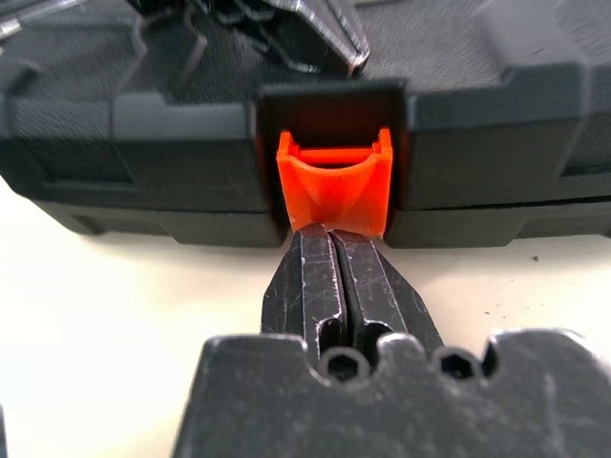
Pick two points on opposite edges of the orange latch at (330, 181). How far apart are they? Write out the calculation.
Real span ~ 2.5 cm
Edges: (281, 181), (390, 181)
Apparent span = 390 - 281 = 109 px
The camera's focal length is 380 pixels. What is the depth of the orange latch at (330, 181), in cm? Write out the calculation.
Depth = focal length * real span / apparent span = 380 * 2.5 / 109 = 8.7 cm
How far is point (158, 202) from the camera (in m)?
0.109
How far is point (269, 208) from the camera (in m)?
0.107
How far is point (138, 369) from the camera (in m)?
0.113
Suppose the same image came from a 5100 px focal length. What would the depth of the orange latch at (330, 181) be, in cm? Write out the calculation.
Depth = focal length * real span / apparent span = 5100 * 2.5 / 109 = 117.0 cm
